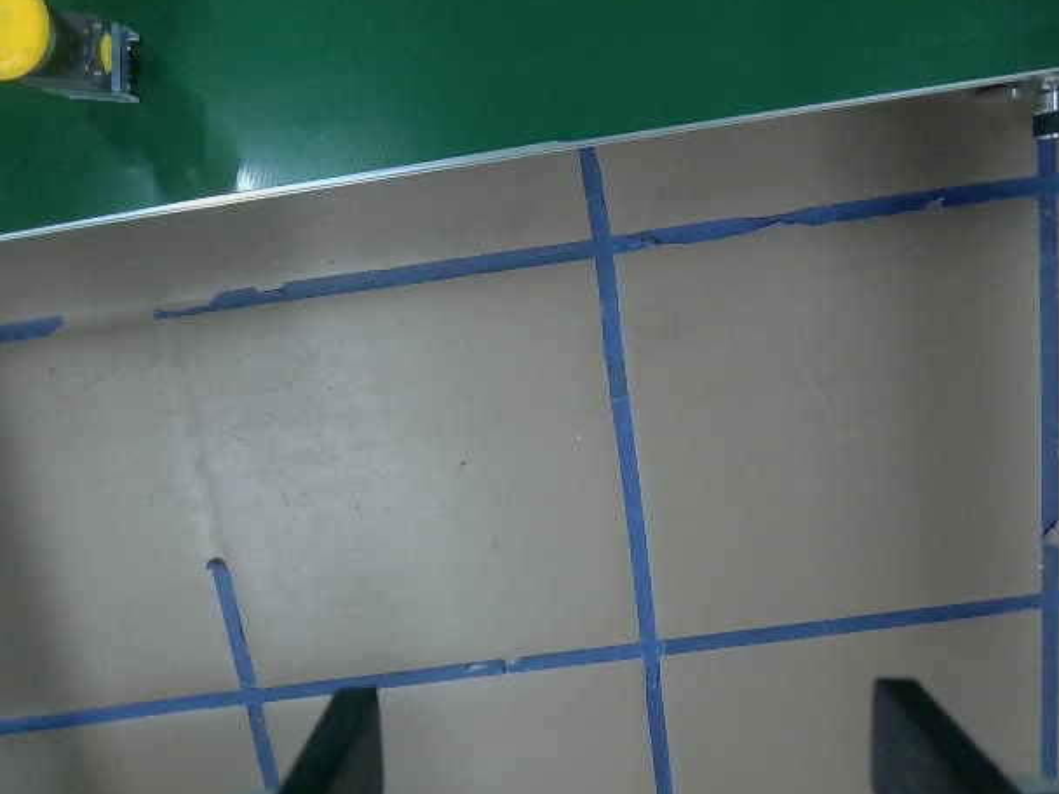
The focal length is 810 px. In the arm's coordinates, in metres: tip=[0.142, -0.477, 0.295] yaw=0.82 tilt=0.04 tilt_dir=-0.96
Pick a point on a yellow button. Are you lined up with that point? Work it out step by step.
Yellow button: pixel (25, 18)
Going straight down, the gripper lands at: (591, 437)
Offset right in the image ~ -0.203 m
Offset up in the image ~ 0.182 m
Image right, in the arm's axes = (cos(yaw), sin(yaw)) = (cos(0.82), sin(0.82)) = (0.682, 0.731)
Image up, in the arm's axes = (-sin(yaw), cos(yaw)) = (-0.731, 0.682)
Move = offset right * image right + offset up * image up = -0.203 * (0.682, 0.731) + 0.182 * (-0.731, 0.682) = (-0.271, -0.024) m
New position = tip + move = (0.142, -0.477) + (-0.271, -0.024) = (-0.129, -0.501) m
Length of the move = sqrt((-0.271)**2 + (-0.024)**2) = 0.272 m
Lined up (within 0.02 m)? 0.272 >= 0.02, so no
